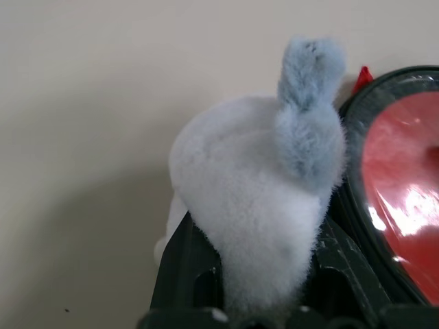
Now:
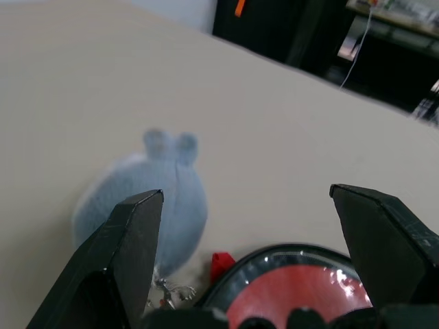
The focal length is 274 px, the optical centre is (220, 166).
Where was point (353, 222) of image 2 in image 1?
on the gripper
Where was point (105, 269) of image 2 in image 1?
on the gripper
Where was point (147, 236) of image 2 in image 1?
on the gripper
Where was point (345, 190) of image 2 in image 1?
on the gripper
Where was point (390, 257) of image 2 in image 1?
on the gripper
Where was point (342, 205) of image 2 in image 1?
on the gripper
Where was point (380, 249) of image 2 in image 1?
on the gripper
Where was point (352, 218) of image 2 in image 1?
on the gripper
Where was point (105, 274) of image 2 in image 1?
on the gripper
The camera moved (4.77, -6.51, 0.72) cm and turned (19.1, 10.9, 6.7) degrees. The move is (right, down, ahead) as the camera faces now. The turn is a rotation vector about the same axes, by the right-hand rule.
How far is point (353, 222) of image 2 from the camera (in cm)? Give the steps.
In image 1: it moves with the camera, so can't triangulate
Depth by eye ~ 9.1 cm
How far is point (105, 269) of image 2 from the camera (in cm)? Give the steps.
In image 1: it moves with the camera, so can't triangulate
Depth by eye ~ 5.9 cm
